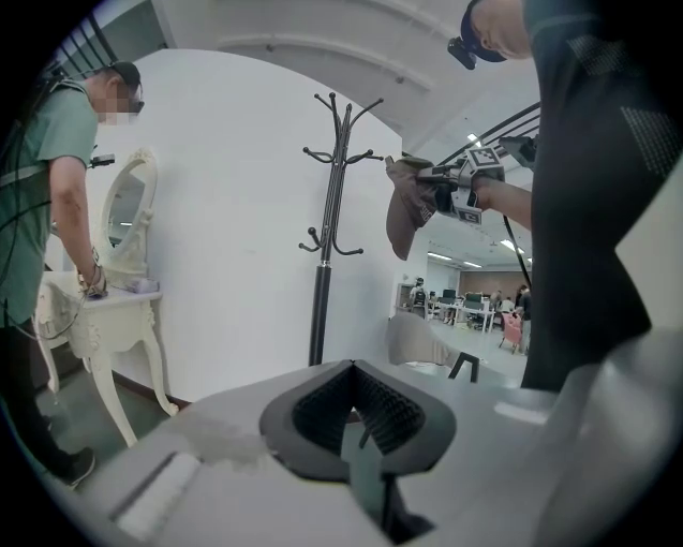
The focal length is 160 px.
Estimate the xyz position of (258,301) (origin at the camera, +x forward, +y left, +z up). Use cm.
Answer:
(72.1, 39.5, -13.5)

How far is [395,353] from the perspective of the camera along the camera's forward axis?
72.2 cm

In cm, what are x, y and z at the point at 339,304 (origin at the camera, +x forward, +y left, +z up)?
(80.3, 1.1, -15.4)

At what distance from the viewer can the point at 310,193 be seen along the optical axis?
804 millimetres

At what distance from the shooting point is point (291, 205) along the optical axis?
0.776 m

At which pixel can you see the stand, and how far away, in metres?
(326, 247), 0.521 metres

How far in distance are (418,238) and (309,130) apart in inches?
180.55

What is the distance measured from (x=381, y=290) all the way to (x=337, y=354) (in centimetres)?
41.9

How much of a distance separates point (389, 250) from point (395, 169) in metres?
0.583

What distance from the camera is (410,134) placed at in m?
3.765

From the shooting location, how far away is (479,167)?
22.6cm

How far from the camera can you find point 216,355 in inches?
25.27

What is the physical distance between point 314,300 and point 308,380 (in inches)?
18.16

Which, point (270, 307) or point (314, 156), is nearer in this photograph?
point (314, 156)

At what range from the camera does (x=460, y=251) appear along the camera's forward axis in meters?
5.444

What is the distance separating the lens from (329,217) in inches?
18.80

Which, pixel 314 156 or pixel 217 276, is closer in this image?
pixel 314 156

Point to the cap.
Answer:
(402,208)

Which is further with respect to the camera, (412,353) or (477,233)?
(477,233)
